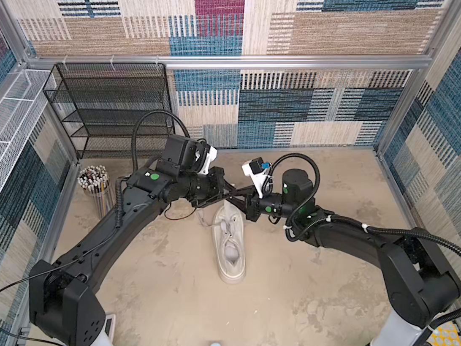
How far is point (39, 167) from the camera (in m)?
1.037
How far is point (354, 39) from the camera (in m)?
0.933
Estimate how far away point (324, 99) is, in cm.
110.9
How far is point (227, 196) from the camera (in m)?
0.740
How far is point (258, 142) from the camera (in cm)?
124.5
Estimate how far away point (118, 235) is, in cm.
49.8
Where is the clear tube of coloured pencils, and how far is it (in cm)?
(90, 178), 90.6 cm
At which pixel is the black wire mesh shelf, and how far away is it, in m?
(101, 107), 1.099 m
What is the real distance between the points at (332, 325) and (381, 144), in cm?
72.9
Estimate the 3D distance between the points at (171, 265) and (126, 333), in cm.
21.0
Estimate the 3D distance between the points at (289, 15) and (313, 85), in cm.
25.8
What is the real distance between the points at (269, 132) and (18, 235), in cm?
89.0
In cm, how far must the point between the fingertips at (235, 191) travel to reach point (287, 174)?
13.4
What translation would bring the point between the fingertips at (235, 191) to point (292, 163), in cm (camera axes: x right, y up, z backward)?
13.0, 6.6, 4.3
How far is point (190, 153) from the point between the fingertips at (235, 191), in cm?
19.2
